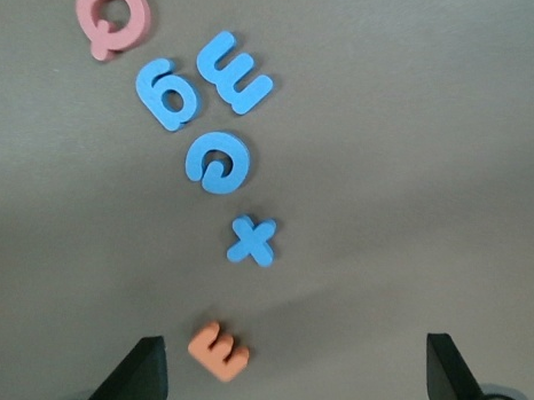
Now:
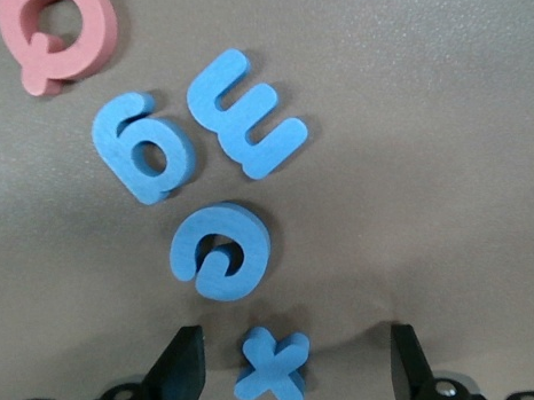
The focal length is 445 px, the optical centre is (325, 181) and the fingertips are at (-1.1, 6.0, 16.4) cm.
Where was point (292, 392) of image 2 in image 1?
[264, 254]
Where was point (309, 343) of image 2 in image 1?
[276, 222]
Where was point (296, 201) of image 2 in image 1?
[266, 129]
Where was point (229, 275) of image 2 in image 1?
[224, 177]
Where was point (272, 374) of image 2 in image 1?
[251, 242]
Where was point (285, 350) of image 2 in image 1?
[260, 226]
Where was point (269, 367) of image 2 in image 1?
[249, 238]
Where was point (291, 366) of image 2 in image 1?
[264, 237]
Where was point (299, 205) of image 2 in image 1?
[268, 132]
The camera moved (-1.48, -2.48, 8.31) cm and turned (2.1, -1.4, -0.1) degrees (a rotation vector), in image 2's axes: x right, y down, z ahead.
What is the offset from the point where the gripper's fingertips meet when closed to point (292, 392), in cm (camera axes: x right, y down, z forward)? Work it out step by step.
In image 1: (264, 254)
Lens distortion: small
Without the rotation = (264, 254) rotated by (-2.1, 1.4, 0.1) degrees = (275, 271)
Disparity in y = 271 - 392 = -121 px
Pixels from centre = 271 - 181 = 90 px
Depth = (focal length * move down - pixels from centre * move ahead) / disparity = (445 * (-2.48) - 90 * 8.31) / (-121) = (-1103.6 - 747.9) / (-121) = -1851.5 / (-121) = 15.3 cm
Right of the camera = (x - centre x) * depth / focal length = (292 - 325) * 15.3 / 445 = -1.1 cm
Down from the camera = (y - centre y) * depth / focal length = (392 - 181) * 15.3 / 445 = 7.3 cm
From the fingertips = (right, down, depth) - fingertips = (-1.1, 7.3, 15.3) - (-1.1, 6.0, 16.4) = (0.0, 1.3, -1.1) cm
Between the fingers? maybe
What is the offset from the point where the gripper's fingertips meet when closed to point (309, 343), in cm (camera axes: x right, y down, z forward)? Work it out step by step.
In image 1: (276, 222)
Lens distortion: small
Without the rotation = (276, 222) rotated by (-2.1, 1.4, 0.1) degrees = (287, 238)
Disparity in y = 238 - 343 = -105 px
Pixels from centre = 238 - 181 = 57 px
Depth = (focal length * move down - pixels from centre * move ahead) / disparity = (445 * (-2.48) - 57 * 8.31) / (-105) = (-1103.6 - 473.67) / (-105) = -1577.27 / (-105) = 15.0 cm
Right of the camera = (x - centre x) * depth / focal length = (309 - 325) * 15.0 / 445 = -0.5 cm
Down from the camera = (y - centre y) * depth / focal length = (343 - 181) * 15.0 / 445 = 5.5 cm
From the fingertips = (right, down, depth) - fingertips = (-0.5, 5.5, 15.0) - (-1.1, 6.0, 16.4) = (0.6, -0.5, -1.4) cm
Between the fingers? yes
